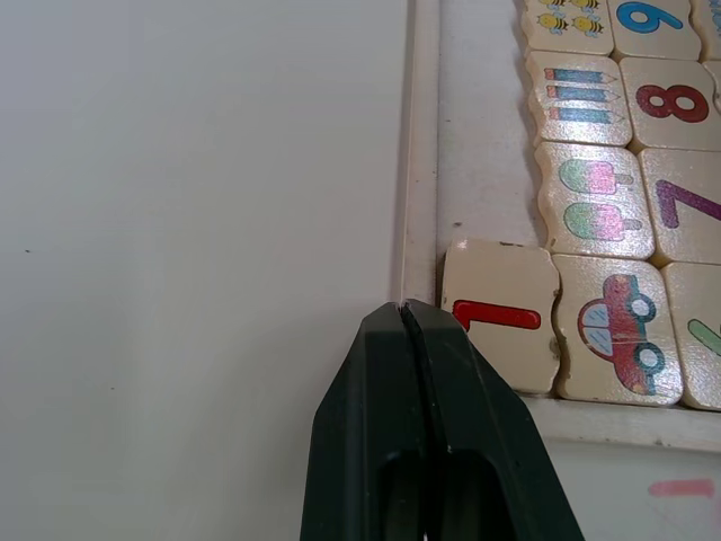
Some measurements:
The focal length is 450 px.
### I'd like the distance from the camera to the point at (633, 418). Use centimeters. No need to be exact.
10

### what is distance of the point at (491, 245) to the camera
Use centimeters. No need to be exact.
12

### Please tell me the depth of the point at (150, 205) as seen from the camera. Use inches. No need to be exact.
5

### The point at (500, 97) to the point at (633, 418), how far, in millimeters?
96

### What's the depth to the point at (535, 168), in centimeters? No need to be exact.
13

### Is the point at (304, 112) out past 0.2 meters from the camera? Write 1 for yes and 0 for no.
0

